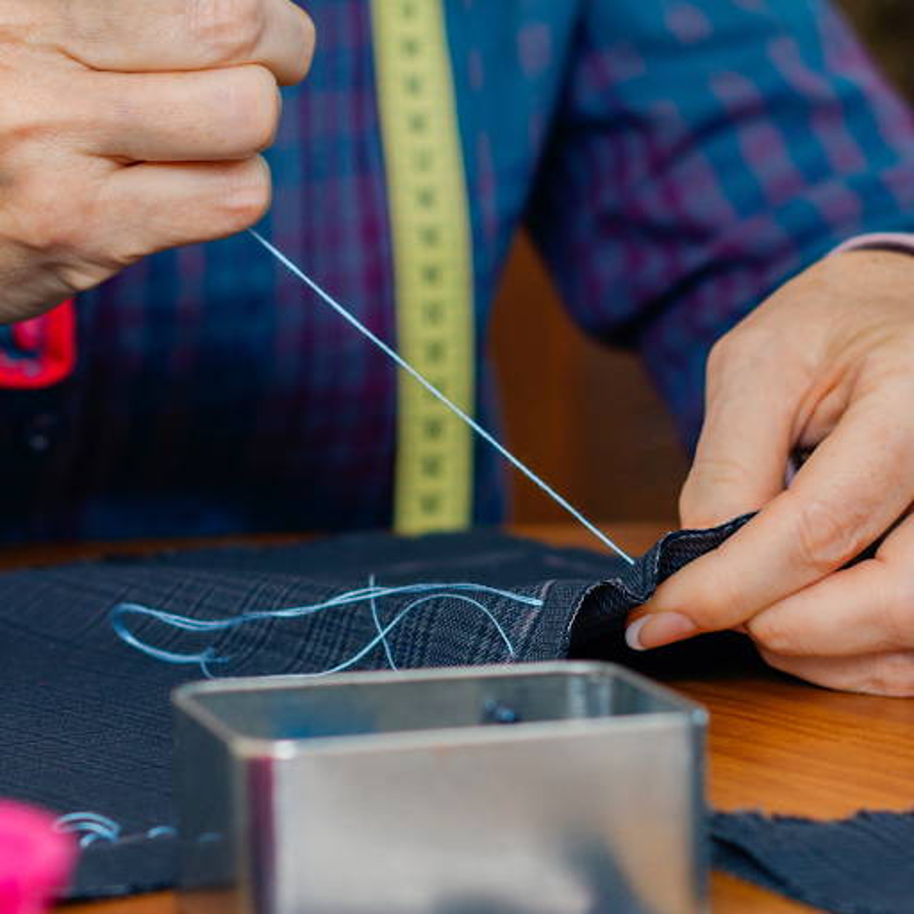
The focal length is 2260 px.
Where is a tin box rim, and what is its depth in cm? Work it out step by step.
Position in the image: (434, 736)
Opposite edges: (177, 709), (697, 704)
Apparent size = sqrt((697 - 177)^2 + (709 - 704)^2) = 520 px
Actual size: about 9.5 cm
Depth = focal length * actual size / apparent size = 2260 * 9.5 / 520 = 41.3 cm
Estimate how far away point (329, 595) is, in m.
0.60
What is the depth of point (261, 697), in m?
0.44
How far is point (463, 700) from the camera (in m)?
0.45
